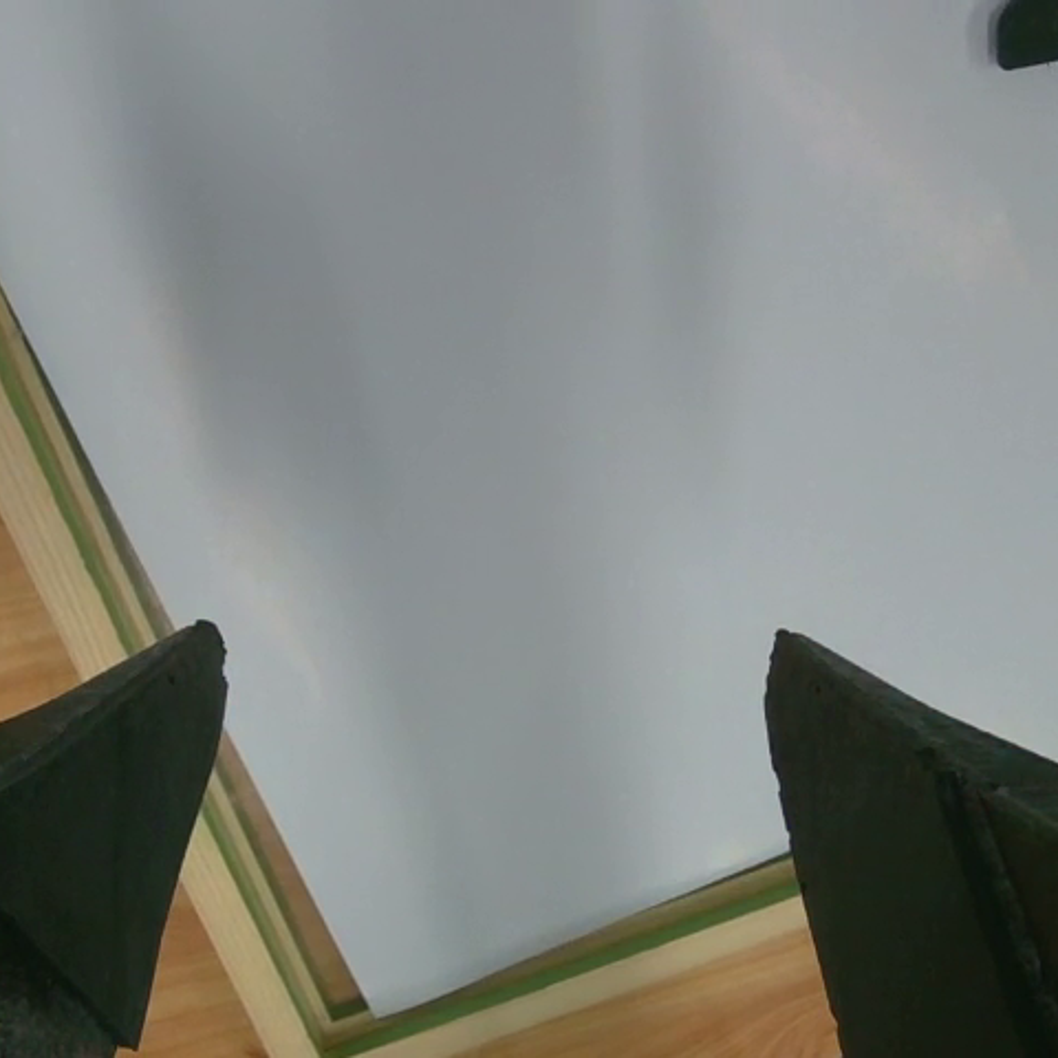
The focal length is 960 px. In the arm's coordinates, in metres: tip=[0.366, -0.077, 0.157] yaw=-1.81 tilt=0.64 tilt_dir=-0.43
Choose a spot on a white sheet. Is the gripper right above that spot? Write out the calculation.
White sheet: at (589, 325)
Going straight down, the gripper lands at: (424, 472)
Gap right in the image ~ 0.048 m
Gap up in the image ~ 0.044 m
Image right, in the arm's axes = (cos(yaw), sin(yaw)) = (cos(-1.81), sin(-1.81)) = (-0.237, -0.972)
Image up, in the arm's axes = (-sin(yaw), cos(yaw)) = (0.972, -0.237)
Move = gap right * image right + gap up * image up = 0.048 * (-0.237, -0.972) + 0.044 * (0.972, -0.237) = (0.031, -0.057) m
New position = tip + move = (0.366, -0.077) + (0.031, -0.057) = (0.397, -0.134) m
Distance to move = sqrt(0.031**2 + (-0.057)**2) = 0.065 m
Lined up (within 0.02 m)? 0.065 >= 0.02, so no
